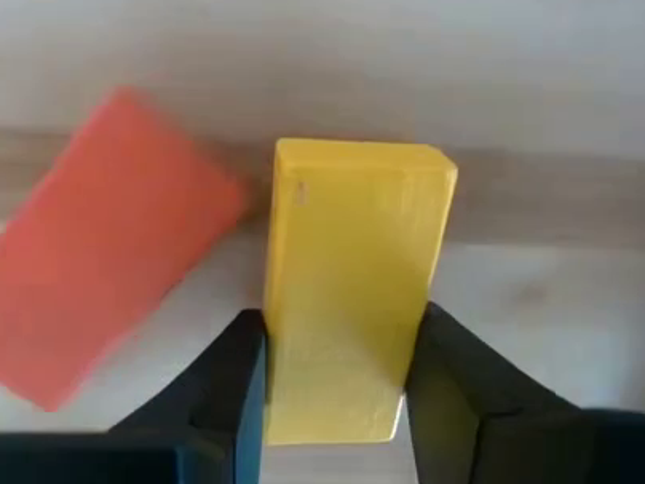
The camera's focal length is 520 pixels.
- Relative to the camera, is point <641, 246> farther off than point <5, 278>?
- Yes
- Which is the more faraway one, point <112, 122> or point <508, 166>?
- Point <508, 166>
- What is the depth value of point <168, 376>? Roughly is fine.
- 12 centimeters
- How far into the scene is point <251, 98>, counting from the camera? Roughly is fine.
- 10 centimeters
